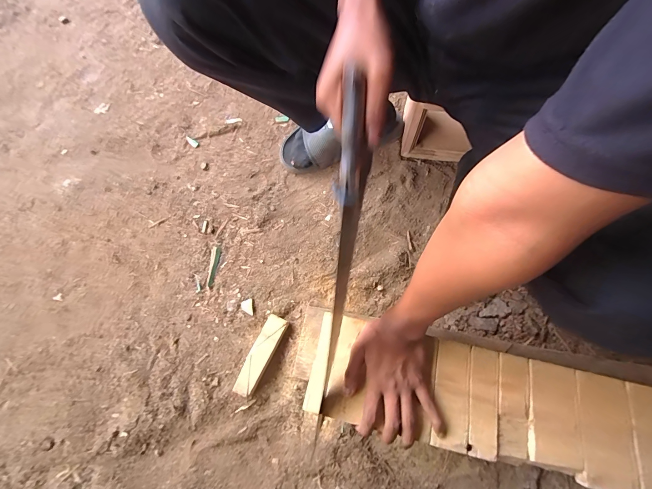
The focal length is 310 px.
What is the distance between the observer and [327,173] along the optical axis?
0.641m

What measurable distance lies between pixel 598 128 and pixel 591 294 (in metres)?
0.152

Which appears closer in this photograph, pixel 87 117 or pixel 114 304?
pixel 114 304

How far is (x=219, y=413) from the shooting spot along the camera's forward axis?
491 mm

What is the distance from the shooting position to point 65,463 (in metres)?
0.463

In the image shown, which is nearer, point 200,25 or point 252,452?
point 200,25

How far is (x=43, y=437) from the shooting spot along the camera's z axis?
0.474 metres

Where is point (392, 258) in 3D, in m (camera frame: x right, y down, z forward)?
(0.125, 0.025, 0.574)

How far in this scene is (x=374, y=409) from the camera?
37.6 centimetres

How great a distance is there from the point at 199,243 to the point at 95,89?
493 millimetres

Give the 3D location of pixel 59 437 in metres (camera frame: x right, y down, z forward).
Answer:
(-0.399, 0.290, 0.475)

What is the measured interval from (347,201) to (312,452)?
390 millimetres

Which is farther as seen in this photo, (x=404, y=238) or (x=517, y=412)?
(x=404, y=238)

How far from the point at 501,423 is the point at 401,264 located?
0.897 feet

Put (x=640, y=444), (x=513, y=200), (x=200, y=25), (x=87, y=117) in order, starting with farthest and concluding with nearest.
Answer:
(x=87, y=117)
(x=640, y=444)
(x=200, y=25)
(x=513, y=200)

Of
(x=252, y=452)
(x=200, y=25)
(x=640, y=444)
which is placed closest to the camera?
(x=200, y=25)

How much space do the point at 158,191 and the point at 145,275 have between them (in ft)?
0.584

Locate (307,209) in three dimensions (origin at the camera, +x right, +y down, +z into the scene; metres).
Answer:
(-0.036, -0.070, 0.615)

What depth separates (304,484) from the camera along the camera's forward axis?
17.95 inches

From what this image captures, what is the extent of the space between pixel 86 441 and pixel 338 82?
60.8cm

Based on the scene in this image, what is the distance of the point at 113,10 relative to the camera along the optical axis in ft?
2.723

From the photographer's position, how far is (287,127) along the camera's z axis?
2.267 feet

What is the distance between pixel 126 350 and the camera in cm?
51.9
